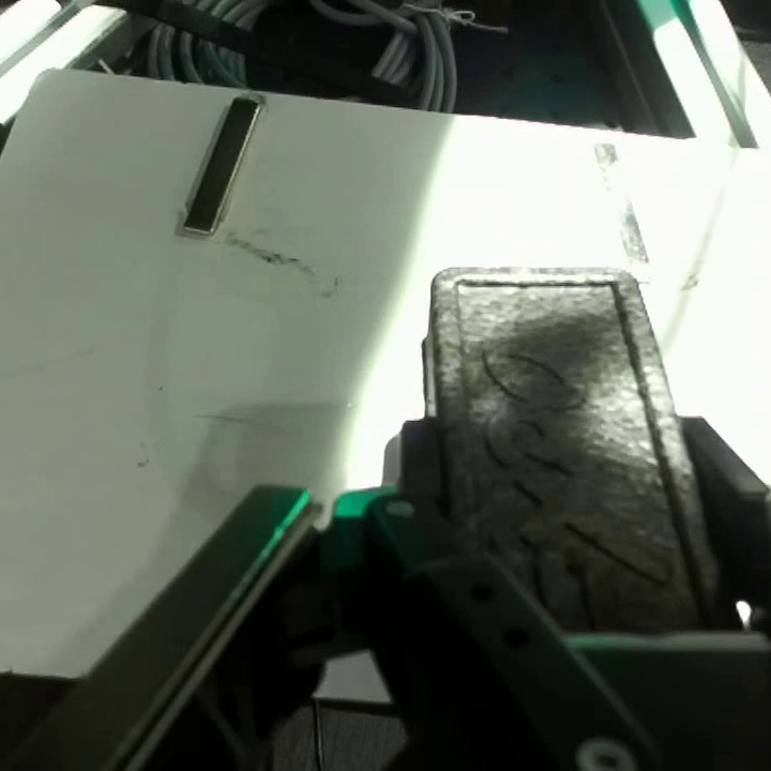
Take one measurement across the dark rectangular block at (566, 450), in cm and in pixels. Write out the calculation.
Physical span ≈ 4.7 cm
Edges: (442, 480), (679, 424)
Span in pixels = √((679 − 442)² + (480 − 424)²) = 244 px
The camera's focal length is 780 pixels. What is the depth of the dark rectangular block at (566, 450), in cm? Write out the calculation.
Distance from the camera = focal length × physical span ÷ span in pixels = 780 × 4.7 ÷ 244 = 15.0 cm
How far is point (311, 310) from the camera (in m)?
0.244
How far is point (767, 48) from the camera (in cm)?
44.5
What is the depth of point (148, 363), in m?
0.231
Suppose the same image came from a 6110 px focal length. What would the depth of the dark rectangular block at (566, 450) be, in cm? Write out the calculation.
Distance from the camera = focal length × physical span ÷ span in pixels = 6110 × 4.7 ÷ 244 = 117.7 cm
